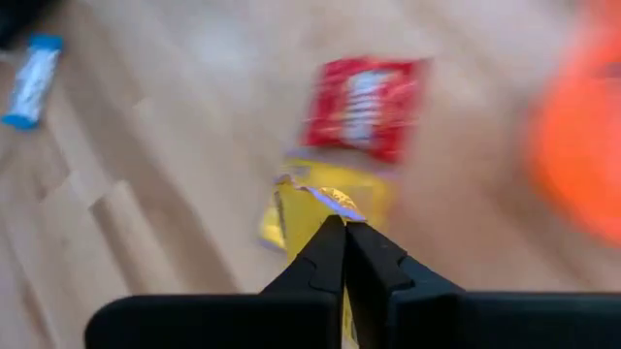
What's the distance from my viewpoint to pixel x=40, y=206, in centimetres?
about 29.2 cm
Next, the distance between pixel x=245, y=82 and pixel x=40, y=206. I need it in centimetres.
about 23.0 cm
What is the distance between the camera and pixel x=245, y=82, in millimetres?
about 253 mm
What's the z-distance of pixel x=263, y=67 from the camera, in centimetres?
about 25.0 cm
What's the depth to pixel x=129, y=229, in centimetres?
about 26.4 cm
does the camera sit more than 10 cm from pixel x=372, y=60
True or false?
true
